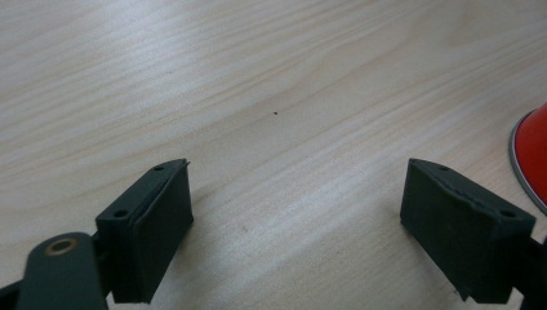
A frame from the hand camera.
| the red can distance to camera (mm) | 110 |
